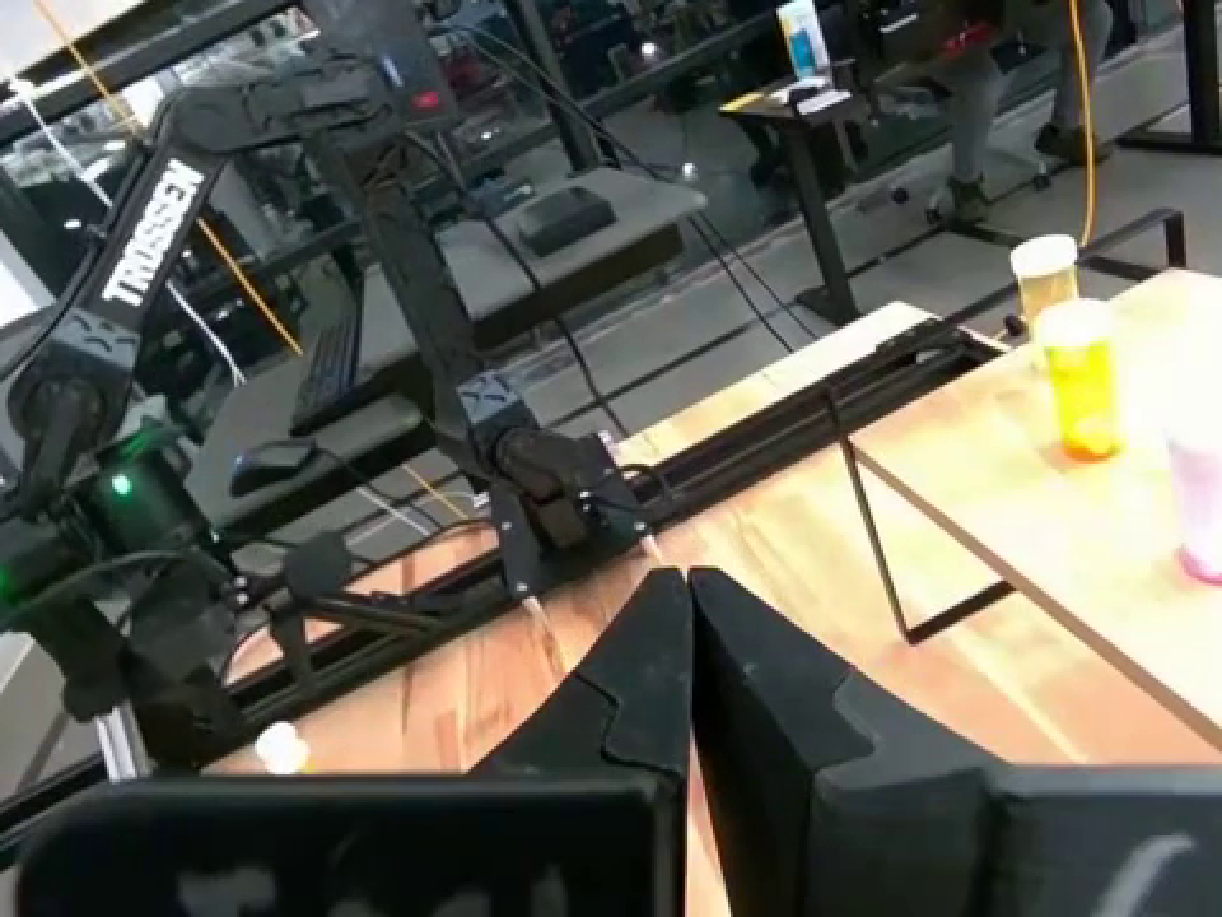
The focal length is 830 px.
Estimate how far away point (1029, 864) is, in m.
0.04
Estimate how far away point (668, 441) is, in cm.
81.4
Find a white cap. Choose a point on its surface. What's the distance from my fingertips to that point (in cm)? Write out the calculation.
Where the fingertips would meet: at (698, 599), depth ≈ 10.9 cm
White cap: at (1045, 255), depth ≈ 36.9 cm
Ahead = object depth − fingertip depth = 36.9 − 10.9 = 26.0 cm
Right of the fingertips ≈ 18.1 cm
Down from the fingertips ≈ -10.9 cm
Total distance = √(ahead² + right² + down²) = √(26.0² + 18.1² + (-10.9)²) = 33.5 cm
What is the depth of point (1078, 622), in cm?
27.8
